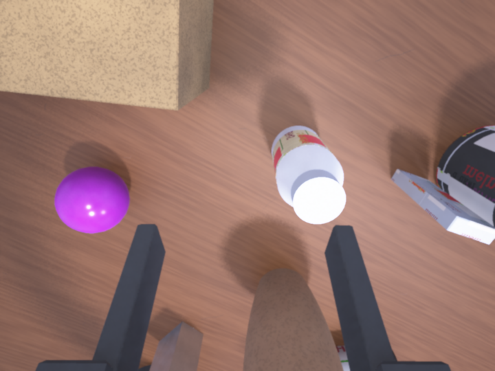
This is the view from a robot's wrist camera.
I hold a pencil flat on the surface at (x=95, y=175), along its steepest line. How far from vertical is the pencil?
13°
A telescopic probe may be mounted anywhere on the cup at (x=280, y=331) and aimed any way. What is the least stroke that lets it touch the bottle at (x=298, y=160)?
10 cm
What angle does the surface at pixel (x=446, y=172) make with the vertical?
0°
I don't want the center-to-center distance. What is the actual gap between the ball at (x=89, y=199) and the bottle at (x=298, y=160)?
13 cm
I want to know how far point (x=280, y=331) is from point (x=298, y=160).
14 cm
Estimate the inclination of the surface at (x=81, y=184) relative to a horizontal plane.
52°
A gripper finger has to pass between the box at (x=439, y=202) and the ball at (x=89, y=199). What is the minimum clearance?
23 cm
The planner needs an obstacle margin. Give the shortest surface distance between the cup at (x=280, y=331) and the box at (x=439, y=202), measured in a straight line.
12 cm
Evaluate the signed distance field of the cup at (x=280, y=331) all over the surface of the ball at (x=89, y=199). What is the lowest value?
14 cm
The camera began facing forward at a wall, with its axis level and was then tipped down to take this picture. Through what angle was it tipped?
66°
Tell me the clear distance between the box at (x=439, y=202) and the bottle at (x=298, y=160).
7 cm
